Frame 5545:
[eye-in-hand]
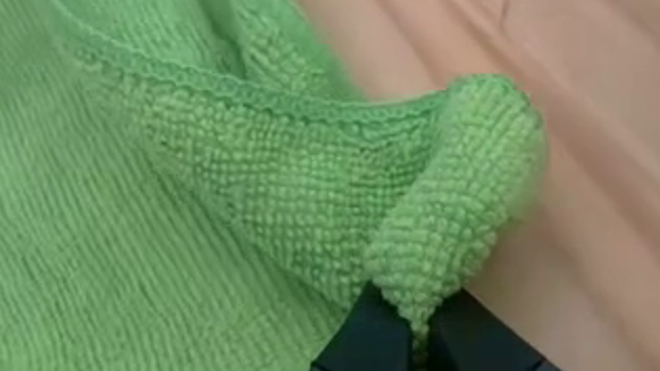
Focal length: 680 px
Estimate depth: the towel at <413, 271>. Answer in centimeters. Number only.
9.3

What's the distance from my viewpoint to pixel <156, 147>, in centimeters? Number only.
13.7

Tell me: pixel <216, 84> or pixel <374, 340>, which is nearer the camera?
pixel <374, 340>

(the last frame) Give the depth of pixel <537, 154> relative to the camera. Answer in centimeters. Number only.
10.5

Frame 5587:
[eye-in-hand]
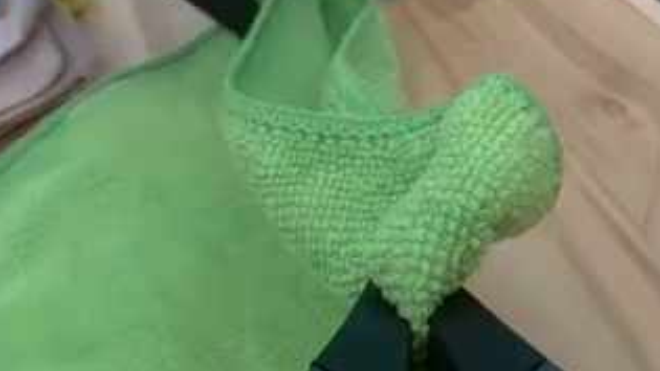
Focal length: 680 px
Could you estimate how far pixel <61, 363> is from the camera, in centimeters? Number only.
17.6

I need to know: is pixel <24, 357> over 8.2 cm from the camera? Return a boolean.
True

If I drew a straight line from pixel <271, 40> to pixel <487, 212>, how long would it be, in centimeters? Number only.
9.2

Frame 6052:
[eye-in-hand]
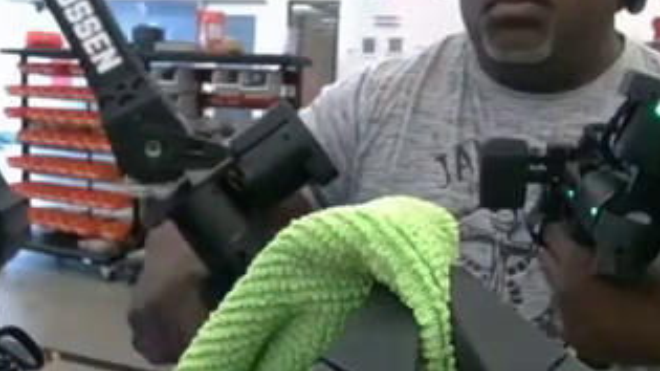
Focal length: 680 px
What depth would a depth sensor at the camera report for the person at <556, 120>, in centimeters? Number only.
56.5

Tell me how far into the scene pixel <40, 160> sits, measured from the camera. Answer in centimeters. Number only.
408.1

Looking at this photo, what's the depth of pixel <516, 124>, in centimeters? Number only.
57.3

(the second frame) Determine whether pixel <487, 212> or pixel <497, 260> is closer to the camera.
pixel <487, 212>

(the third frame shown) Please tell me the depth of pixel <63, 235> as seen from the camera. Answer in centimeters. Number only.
394.7

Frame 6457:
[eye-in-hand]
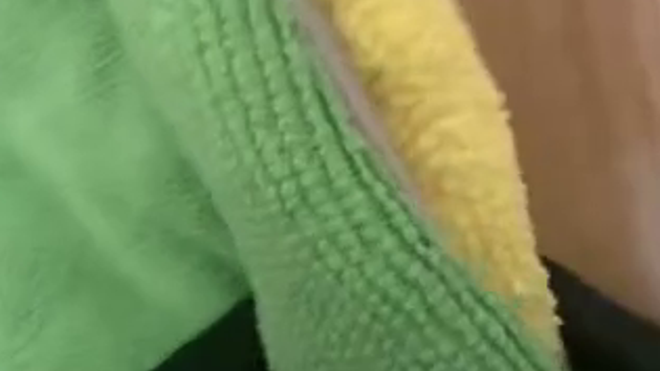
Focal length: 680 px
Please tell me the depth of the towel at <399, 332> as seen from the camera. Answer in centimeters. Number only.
7.0

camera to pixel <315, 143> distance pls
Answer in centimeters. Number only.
7.1

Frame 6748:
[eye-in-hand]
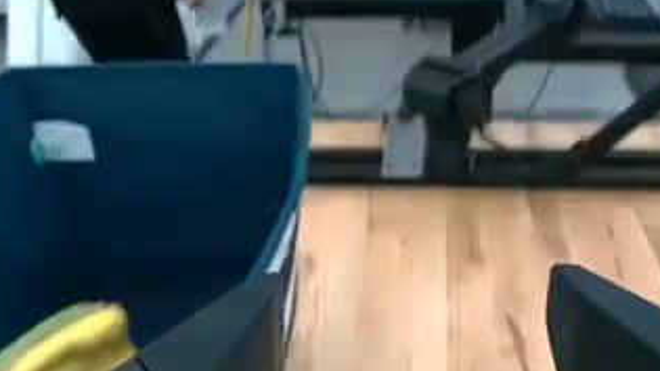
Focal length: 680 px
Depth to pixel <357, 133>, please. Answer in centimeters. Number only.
94.7

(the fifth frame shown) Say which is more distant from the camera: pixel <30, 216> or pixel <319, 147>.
pixel <319, 147>

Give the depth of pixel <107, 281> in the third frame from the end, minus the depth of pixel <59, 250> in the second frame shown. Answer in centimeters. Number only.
344.8

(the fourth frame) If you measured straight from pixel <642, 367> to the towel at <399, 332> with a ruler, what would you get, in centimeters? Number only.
2.7

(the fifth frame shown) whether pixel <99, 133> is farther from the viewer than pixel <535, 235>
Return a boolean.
False

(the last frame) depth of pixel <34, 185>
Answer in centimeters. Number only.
59.1

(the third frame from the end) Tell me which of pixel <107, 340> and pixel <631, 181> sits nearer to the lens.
pixel <631, 181>

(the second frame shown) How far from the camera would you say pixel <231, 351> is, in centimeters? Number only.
16.3

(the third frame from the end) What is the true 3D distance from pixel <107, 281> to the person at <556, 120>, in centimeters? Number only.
341.9

